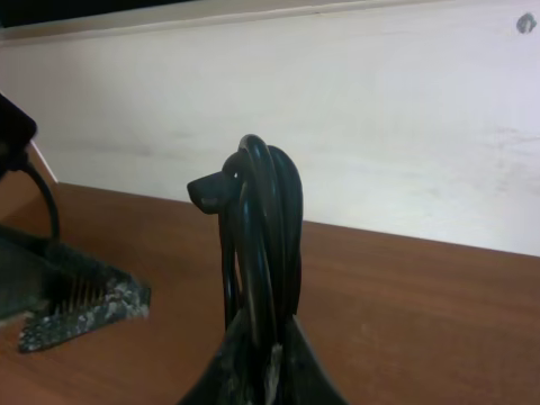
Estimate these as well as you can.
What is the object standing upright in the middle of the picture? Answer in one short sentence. It is a bundled, looped black cable.
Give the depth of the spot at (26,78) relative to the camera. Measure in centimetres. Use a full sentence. The spot at (26,78) appears at a camera distance of 82.7 cm.
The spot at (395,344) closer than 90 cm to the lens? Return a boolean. True
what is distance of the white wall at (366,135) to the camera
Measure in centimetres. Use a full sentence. The white wall at (366,135) lies at roughly 55.2 cm from the camera.
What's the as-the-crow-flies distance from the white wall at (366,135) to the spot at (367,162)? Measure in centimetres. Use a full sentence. The Euclidean distance from the white wall at (366,135) to the spot at (367,162) measures 4.7 cm.
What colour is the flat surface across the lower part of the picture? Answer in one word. Brown
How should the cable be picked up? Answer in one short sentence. Grip it gently around the whole bundle so the loops stay together and don't get pulled or sharply bent.
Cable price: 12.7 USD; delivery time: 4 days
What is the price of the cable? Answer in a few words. 12.7 USD
